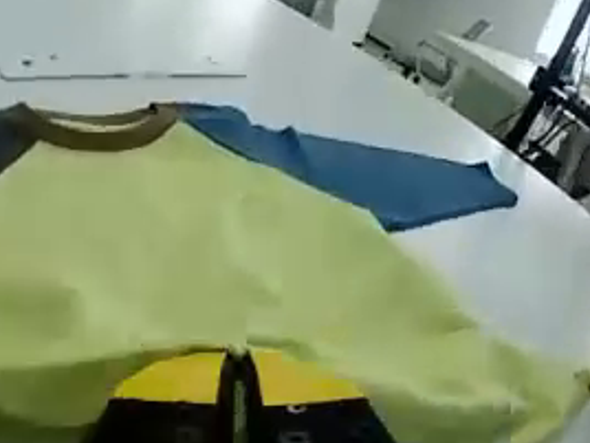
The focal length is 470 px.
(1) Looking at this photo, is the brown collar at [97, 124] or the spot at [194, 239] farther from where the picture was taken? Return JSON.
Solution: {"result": "brown collar at [97, 124]"}
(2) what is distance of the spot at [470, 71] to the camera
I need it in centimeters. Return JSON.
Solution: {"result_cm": 230}
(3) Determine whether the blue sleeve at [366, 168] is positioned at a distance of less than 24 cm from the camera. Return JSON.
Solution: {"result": false}
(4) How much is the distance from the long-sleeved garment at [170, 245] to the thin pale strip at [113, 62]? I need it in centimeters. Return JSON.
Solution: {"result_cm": 26}
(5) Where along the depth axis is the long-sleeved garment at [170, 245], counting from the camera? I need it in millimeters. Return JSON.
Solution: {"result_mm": 267}
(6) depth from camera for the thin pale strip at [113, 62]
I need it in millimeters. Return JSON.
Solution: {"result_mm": 427}
